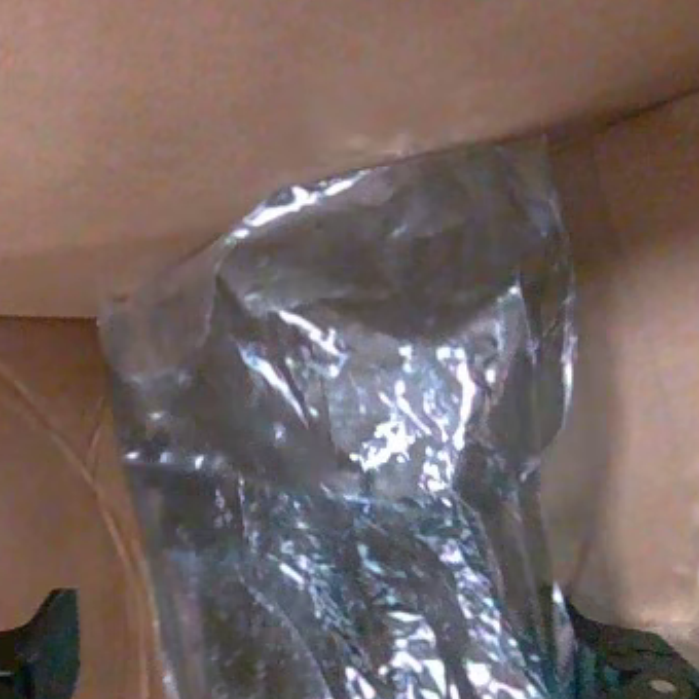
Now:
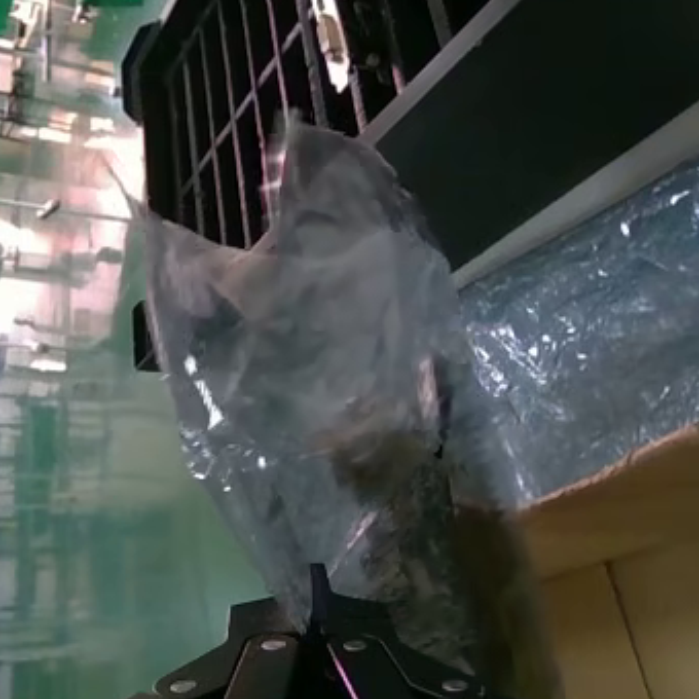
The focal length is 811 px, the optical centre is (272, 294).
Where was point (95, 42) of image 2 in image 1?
out of view
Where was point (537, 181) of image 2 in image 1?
out of view
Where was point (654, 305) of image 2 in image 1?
out of view
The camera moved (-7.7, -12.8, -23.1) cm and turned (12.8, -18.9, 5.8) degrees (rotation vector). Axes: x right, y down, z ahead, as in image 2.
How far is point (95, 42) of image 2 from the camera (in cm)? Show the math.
Match in image 1: out of view, so can't triangulate
Depth ≈ 507.6 cm
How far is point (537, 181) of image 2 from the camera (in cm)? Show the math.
Match in image 1: out of view, so can't triangulate
Depth ≈ 46.7 cm
